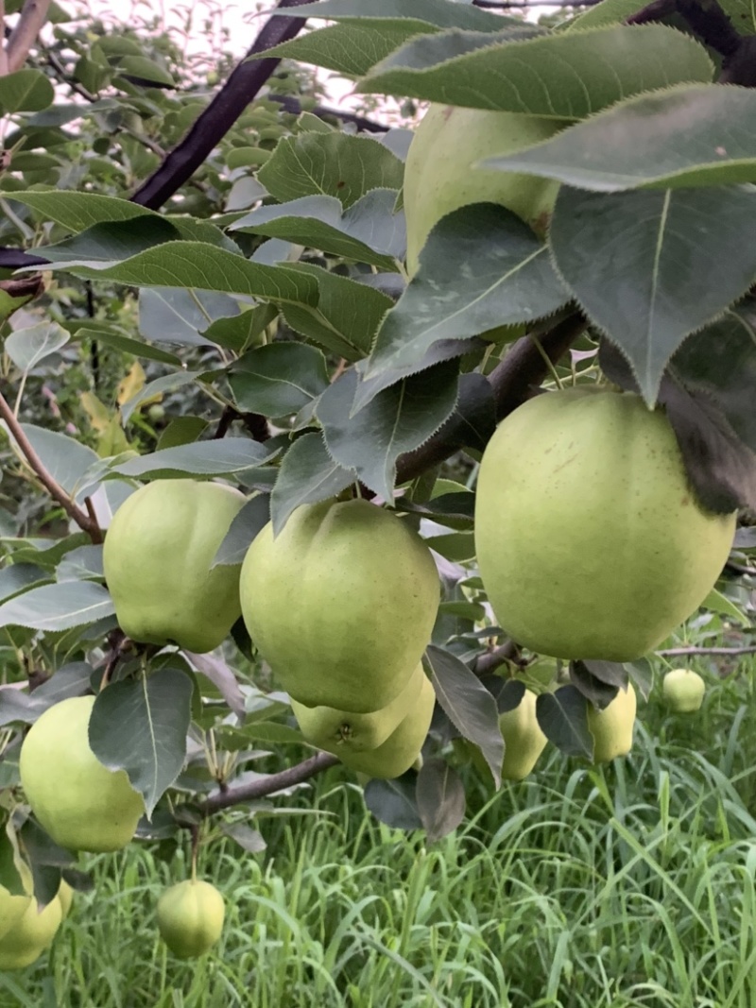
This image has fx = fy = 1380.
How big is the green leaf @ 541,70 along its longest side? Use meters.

approximately 0.105 m

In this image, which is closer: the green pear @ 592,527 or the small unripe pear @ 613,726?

the green pear

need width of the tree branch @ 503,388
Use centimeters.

approximately 1.6 cm

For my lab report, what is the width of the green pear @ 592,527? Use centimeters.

approximately 9.0 cm

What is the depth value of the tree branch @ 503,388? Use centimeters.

approximately 56.3 cm

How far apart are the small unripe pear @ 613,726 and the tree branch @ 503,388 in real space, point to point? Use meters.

approximately 0.506 m

